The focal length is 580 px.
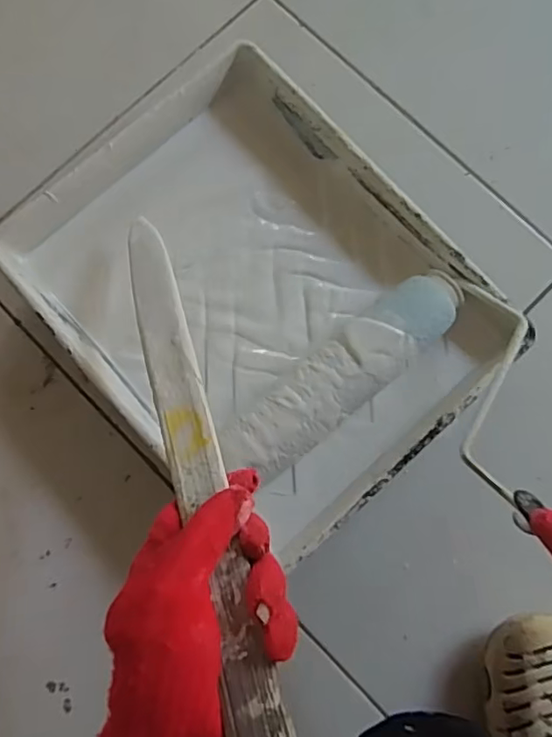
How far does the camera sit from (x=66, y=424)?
49.4cm

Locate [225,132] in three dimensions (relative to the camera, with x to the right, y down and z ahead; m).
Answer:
(-0.048, -0.212, 0.508)

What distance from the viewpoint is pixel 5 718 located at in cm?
46.2

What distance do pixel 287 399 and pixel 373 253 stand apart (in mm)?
161

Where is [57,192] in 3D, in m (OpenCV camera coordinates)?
(-0.180, -0.145, 0.455)

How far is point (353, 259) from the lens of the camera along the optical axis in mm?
494

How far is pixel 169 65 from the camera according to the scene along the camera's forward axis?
56.9 cm

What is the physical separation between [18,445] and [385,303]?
33.1 centimetres

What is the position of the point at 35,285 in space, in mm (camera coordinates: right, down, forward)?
(-201, -70, 465)

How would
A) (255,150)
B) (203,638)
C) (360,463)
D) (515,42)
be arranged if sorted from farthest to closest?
(515,42) > (255,150) > (360,463) > (203,638)

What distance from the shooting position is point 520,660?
1.446 ft

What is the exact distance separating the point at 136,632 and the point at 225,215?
0.35 meters

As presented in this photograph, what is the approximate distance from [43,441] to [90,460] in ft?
0.15

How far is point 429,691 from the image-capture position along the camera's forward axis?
18.49 inches

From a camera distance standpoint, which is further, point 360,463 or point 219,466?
point 360,463

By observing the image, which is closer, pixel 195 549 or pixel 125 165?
pixel 195 549

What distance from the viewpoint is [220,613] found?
271 mm

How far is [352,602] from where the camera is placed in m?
0.49

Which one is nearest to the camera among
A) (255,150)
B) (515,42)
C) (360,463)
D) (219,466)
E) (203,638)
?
(203,638)

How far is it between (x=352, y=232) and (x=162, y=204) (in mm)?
167

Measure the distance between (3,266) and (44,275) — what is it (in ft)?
0.11

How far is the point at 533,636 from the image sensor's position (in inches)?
17.40

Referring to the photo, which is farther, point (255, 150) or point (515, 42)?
point (515, 42)
